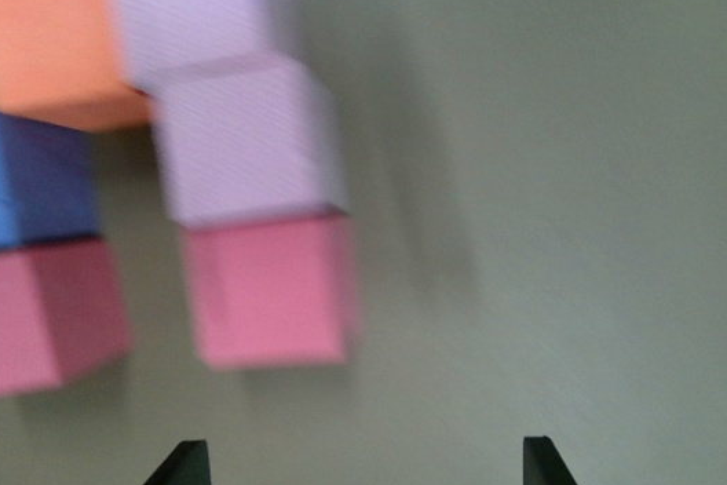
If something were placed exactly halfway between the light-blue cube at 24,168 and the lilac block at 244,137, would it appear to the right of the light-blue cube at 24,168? yes
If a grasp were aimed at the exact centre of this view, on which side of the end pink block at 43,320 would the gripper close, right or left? right
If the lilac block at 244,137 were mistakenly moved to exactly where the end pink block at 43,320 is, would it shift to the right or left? left
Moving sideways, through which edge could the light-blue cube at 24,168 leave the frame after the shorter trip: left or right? left
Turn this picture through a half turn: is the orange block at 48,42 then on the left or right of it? right
